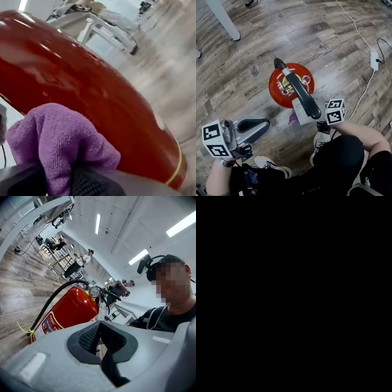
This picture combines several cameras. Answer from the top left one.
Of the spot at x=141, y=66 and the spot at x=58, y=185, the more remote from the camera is the spot at x=141, y=66.
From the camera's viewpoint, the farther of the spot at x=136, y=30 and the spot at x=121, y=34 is the spot at x=136, y=30.
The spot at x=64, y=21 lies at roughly 77 cm from the camera.
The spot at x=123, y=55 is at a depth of 146 cm.
